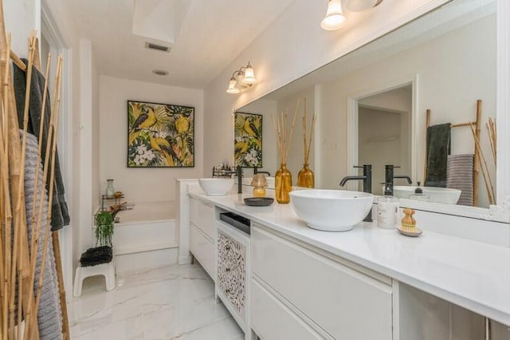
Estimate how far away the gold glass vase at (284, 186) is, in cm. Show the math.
Endpoints: (283, 163), (283, 204)
Real size ≈ 30.8 cm
Size in the image = 204 - 163 = 41 px
Focal length ≈ 250 px
Distance = focal length · real size / size in the image = 250 · 30.8 / 41 = 187.8 cm
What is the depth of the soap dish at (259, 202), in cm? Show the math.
Endpoints: (243, 201), (273, 201)
Real size ≈ 20.6 cm
Size in the image = 273 - 243 = 30 px
Distance = focal length · real size / size in the image = 250 · 20.6 / 30 = 171.7 cm
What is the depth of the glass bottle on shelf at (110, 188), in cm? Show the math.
Endpoints: (110, 179), (110, 197)
Real size ≈ 25.4 cm
Size in the image = 197 - 179 = 18 px
Distance = focal length · real size / size in the image = 250 · 25.4 / 18 = 352.8 cm
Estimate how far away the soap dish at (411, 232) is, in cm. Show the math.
Endpoints: (397, 230), (422, 232)
Real size ≈ 10.0 cm
Size in the image = √((422 - 397)² + (232 - 230)²) = 25 px
Distance = focal length · real size / size in the image = 250 · 10.0 / 25 = 100.0 cm
